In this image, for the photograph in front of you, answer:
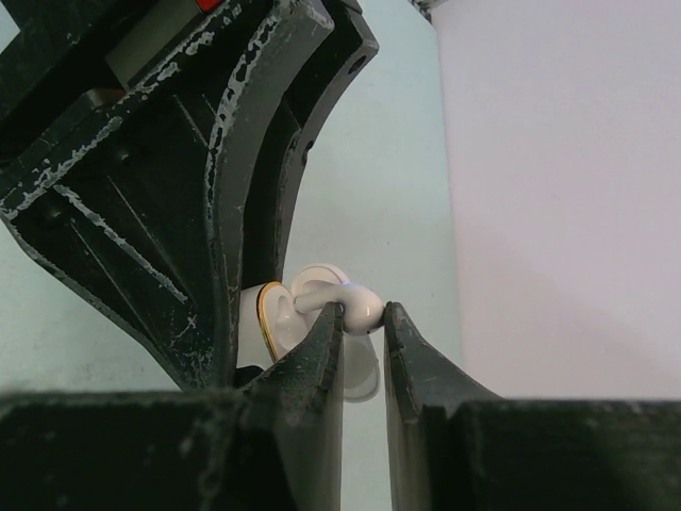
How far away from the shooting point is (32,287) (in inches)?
11.72

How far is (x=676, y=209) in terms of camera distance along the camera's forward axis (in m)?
0.59

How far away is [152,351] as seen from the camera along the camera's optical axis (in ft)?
0.46

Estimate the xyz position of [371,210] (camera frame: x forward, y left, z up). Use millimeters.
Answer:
(608, -42, 60)

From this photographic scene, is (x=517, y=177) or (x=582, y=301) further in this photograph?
(x=517, y=177)

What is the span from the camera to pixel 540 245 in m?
0.70

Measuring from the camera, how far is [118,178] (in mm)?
124

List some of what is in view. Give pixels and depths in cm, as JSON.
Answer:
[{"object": "case", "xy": [266, 314], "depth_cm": 14.0}, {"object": "white earbud", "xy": [358, 307], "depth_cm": 13.9}]

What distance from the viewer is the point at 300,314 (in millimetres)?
149

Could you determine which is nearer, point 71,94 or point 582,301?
point 71,94

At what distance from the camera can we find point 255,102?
104 millimetres

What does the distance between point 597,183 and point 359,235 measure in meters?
0.38

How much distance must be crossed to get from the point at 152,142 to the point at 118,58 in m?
0.02

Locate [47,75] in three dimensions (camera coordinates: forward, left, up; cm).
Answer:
(10.4, 6.5, 4.0)

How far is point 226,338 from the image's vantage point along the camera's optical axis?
0.440ft

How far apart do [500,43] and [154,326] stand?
812mm

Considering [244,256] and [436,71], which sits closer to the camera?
[244,256]

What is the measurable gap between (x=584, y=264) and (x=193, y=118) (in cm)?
68.1
